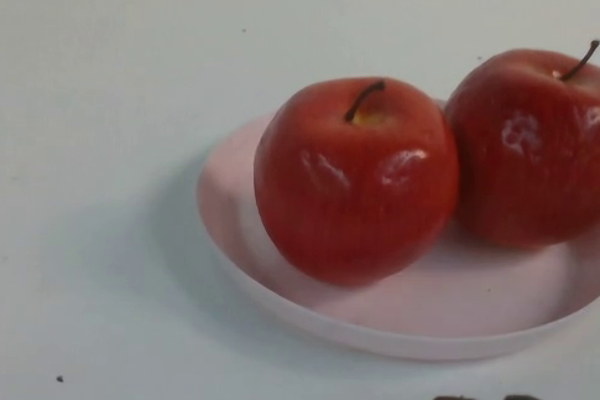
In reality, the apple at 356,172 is 7.6 cm wide.
